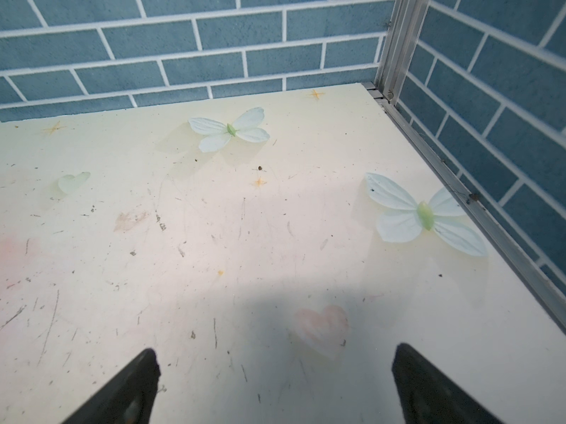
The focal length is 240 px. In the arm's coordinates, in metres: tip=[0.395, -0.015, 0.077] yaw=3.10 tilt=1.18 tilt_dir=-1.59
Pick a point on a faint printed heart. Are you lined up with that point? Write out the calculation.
Faint printed heart: at (321, 330)
Going straight down, the gripper lands at: (275, 387)
Gap right in the image ≈ 0.033 m
Gap up in the image ≈ 0.030 m
Image right, in the arm's axes = (cos(yaw), sin(yaw)) = (cos(3.10), sin(3.10)) = (-0.999, 0.042)
Image up, in the arm's axes = (-sin(yaw), cos(yaw)) = (-0.042, -0.999)
Move = gap right × image right + gap up × image up = 0.033 × (-0.999, 0.042) + 0.030 × (-0.042, -0.999) = (-0.034, -0.029) m
New position = tip + move = (0.395, -0.015) + (-0.034, -0.029) = (0.361, -0.044) m
Distance to move = √((-0.034)² + (-0.029)²) = 0.045 m
Lined up (within 0.02 m)? 0.045 ≥ 0.02, so no
